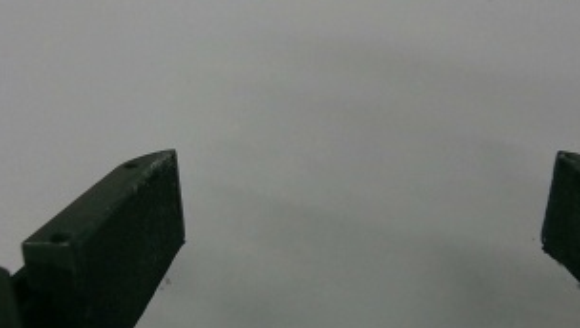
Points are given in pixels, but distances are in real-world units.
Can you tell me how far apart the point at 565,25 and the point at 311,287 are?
0.473ft

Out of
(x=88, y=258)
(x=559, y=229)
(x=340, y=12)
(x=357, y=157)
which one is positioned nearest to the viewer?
(x=88, y=258)

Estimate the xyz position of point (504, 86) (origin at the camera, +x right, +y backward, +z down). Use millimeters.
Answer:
(79, -145, -28)

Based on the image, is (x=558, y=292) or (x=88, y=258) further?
(x=558, y=292)

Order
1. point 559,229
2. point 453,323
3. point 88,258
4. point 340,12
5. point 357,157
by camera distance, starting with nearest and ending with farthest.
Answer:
1. point 88,258
2. point 559,229
3. point 453,323
4. point 357,157
5. point 340,12

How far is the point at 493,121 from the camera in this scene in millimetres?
139

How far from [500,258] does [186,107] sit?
4.50 inches

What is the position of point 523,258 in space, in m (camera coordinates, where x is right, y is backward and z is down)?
(0.068, -0.117, 0.028)

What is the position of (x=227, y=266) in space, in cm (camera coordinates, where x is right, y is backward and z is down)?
(-1.8, -12.4, 2.9)

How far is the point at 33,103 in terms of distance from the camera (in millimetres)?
156

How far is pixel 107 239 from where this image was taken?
0.210ft

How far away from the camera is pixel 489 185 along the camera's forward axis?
128 mm

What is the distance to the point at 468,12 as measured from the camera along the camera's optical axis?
163mm

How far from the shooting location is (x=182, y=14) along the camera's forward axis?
0.17 m

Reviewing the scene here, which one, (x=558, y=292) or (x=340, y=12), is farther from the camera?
(x=340, y=12)

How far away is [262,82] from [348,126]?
0.120 ft

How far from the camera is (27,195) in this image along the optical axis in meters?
0.14

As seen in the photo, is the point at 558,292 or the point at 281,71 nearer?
the point at 558,292

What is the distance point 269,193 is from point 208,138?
0.03 meters

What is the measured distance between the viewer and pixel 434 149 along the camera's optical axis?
0.444ft

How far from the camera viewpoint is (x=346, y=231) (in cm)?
12.5

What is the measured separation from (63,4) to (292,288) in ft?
0.51

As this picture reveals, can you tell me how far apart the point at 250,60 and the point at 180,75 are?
0.03m
